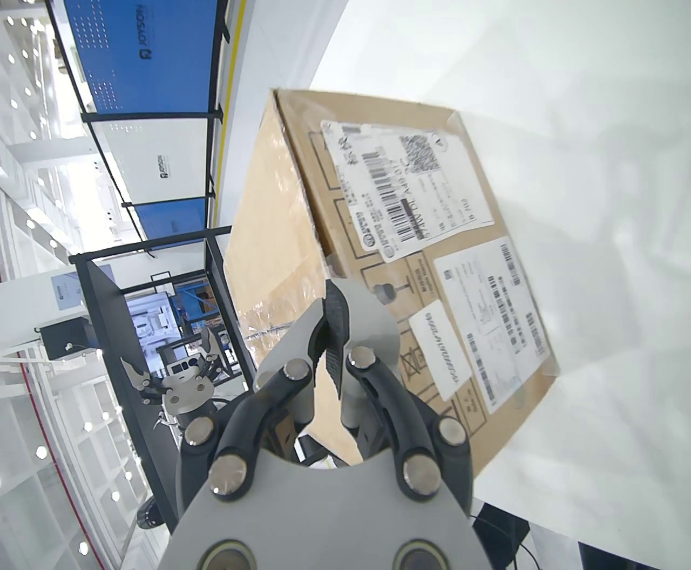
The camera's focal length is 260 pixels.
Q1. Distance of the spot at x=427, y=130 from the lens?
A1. 18.1 cm

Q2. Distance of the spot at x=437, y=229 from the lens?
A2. 16.7 cm

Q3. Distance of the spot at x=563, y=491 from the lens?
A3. 22.9 cm

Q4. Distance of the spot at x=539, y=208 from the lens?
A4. 18.5 cm

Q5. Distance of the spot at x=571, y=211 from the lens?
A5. 16.9 cm

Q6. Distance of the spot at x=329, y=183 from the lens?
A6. 13.4 cm

